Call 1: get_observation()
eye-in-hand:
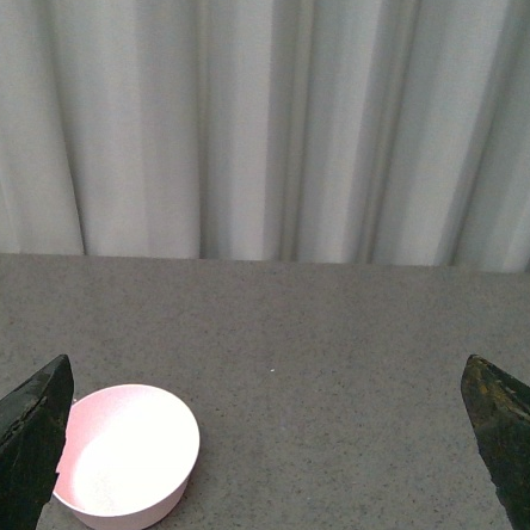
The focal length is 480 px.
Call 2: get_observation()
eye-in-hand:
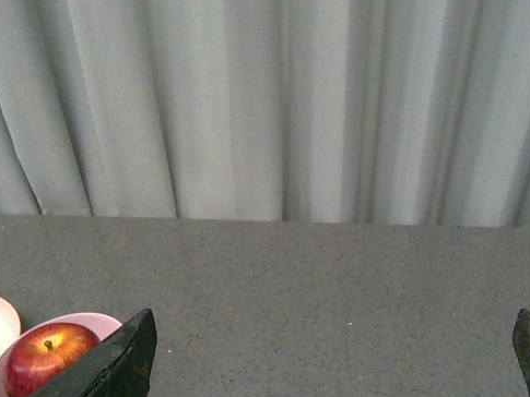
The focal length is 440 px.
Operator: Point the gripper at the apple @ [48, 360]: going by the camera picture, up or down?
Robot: Down
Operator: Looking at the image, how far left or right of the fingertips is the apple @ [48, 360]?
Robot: Left by 21.3 centimetres
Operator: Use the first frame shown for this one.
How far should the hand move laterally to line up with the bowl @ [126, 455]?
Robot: Left by 9.0 centimetres
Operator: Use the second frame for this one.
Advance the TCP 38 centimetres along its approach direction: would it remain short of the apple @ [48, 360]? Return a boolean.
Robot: False
